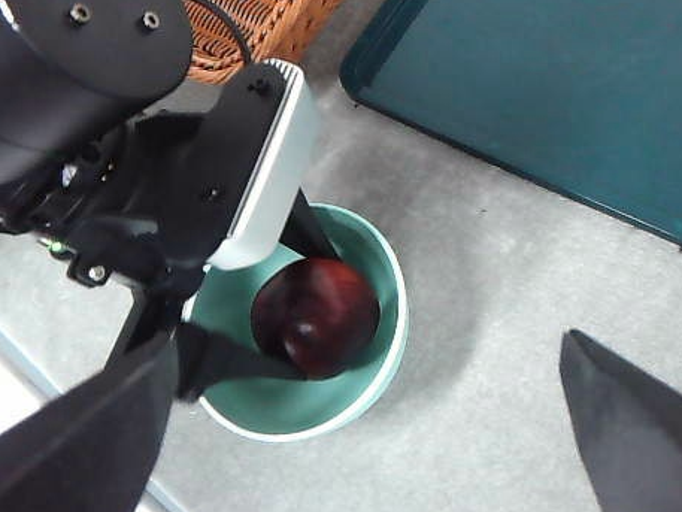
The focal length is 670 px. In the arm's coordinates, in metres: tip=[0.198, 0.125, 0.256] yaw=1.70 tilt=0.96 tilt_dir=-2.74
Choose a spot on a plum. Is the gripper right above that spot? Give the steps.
Plum: at (315, 317)
Where the gripper would land: (545, 502)
Offset right in the image: about -0.081 m
Offset up in the image: about 0.068 m
Image right, in the arm's axes = (cos(yaw), sin(yaw)) = (cos(1.70), sin(1.70)) = (-0.129, 0.992)
Image up, in the arm's axes = (-sin(yaw), cos(yaw)) = (-0.992, -0.129)
Move = offset right * image right + offset up * image up = -0.081 * (-0.129, 0.992) + 0.068 * (-0.992, -0.129) = (-0.057, -0.089) m
Target = tip + move = (0.198, 0.125) + (-0.057, -0.089) = (0.141, 0.036) m
Distance to move = sqrt((-0.057)^2 + (-0.089)^2) = 0.106 m
Lined up (within 0.02 m)? 0.106 >= 0.02, so no
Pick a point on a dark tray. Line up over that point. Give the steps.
Dark tray: at (596, 76)
Where the gripper would land: (545, 502)
Offset right in the image: about 0.059 m
Offset up in the image: about 0.224 m
Image right, in the arm's axes = (cos(yaw), sin(yaw)) = (cos(1.70), sin(1.70)) = (-0.129, 0.992)
Image up, in the arm's axes = (-sin(yaw), cos(yaw)) = (-0.992, -0.129)
Move = offset right * image right + offset up * image up = 0.059 * (-0.129, 0.992) + 0.224 * (-0.992, -0.129) = (-0.230, 0.030) m
Target = tip + move = (0.198, 0.125) + (-0.230, 0.030) = (-0.032, 0.155) m
Distance to move = sqrt((-0.230)^2 + 0.030^2) = 0.232 m
Lined up already (within 0.02 m)? 0.232 >= 0.02, so no
